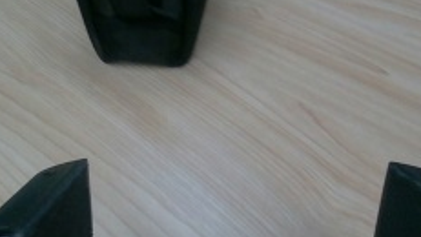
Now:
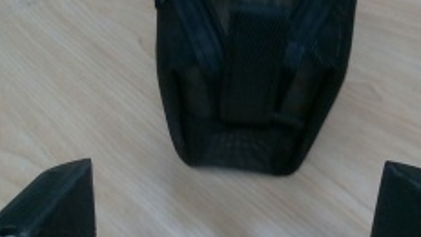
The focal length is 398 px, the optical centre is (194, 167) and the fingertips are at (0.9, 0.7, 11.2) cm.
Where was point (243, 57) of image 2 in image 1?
out of view
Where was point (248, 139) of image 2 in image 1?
[146, 36]
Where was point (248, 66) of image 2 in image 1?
out of view
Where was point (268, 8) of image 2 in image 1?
out of view
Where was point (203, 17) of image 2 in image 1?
out of view
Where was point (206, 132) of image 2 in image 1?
[113, 31]
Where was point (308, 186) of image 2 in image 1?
[195, 73]
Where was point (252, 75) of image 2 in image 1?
out of view
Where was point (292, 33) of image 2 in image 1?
out of view
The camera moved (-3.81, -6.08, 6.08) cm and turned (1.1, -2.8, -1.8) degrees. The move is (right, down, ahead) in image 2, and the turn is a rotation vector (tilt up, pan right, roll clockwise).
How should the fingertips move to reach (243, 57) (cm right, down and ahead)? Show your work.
Same point in image 1: out of view, so can't triangulate
Estimated depth ≈ 13.0 cm
Right of the camera = (x - centre x) × depth / focal length = (243 - 194) × 13.0 / 398 = 1.6 cm
Down from the camera = (y - centre y) × depth / focal length = (57 - 167) × 13.0 / 398 = -3.6 cm
From the fingertips = (right, down, depth) - fingertips = (1.6, -3.6, 13.0) - (0.9, 0.7, 11.2) = (0.7, -4.3, 1.8) cm
If I closed now, would that point be between the fingertips? no
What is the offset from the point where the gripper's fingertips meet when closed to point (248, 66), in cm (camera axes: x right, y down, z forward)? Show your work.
Same point in image 1: out of view, so can't triangulate
Estimated depth ≈ 13.3 cm
Right of the camera = (x - centre x) × depth / focal length = (248 - 194) × 13.3 / 398 = 1.8 cm
Down from the camera = (y - centre y) × depth / focal length = (66 - 167) × 13.3 / 398 = -3.4 cm
From the fingertips = (right, down, depth) - fingertips = (1.8, -3.4, 13.3) - (0.9, 0.7, 11.2) = (0.9, -4.1, 2.1) cm
If I closed now, would that point be between the fingertips? no
